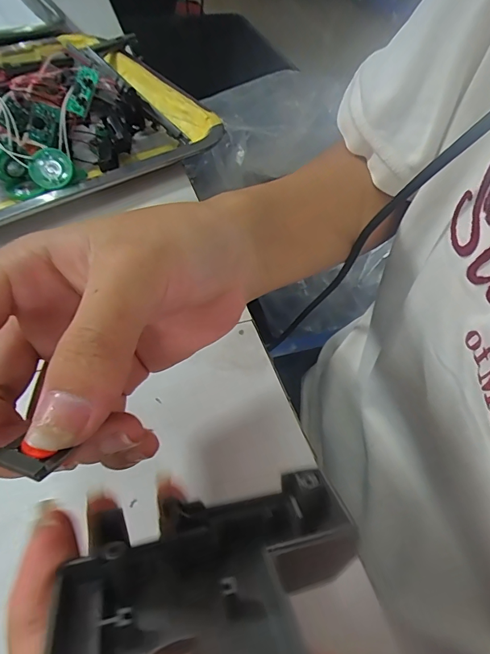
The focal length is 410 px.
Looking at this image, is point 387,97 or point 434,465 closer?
point 387,97

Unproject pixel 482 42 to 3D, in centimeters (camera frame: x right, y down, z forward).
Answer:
(10.7, -12.8, 18.4)

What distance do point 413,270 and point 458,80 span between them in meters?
0.11

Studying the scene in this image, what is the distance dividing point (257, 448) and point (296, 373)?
0.26 metres

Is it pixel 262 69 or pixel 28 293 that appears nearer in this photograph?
pixel 28 293

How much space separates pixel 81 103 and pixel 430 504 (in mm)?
339

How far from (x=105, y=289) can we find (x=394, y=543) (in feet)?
0.89

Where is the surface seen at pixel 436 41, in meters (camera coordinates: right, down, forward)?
(0.095, -0.142, 0.203)

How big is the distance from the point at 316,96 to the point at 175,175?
17.44 inches

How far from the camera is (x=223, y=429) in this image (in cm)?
21.1

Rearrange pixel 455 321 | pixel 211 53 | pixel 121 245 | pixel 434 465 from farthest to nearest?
pixel 211 53
pixel 434 465
pixel 455 321
pixel 121 245

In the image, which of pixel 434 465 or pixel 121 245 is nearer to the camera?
pixel 121 245

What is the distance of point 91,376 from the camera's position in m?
0.11

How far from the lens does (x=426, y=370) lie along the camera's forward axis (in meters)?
0.24

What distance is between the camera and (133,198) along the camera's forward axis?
0.32 metres

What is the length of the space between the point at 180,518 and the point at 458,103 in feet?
0.74

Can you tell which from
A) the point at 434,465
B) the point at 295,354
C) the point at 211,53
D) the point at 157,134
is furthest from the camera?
the point at 211,53

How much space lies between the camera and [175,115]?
0.37 m

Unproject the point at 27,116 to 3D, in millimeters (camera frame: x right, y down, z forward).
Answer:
(-156, -151, 293)

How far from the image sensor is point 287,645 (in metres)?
0.11

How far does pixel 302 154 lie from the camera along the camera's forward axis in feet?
2.15

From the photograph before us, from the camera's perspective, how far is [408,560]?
0.27m

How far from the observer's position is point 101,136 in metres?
0.33
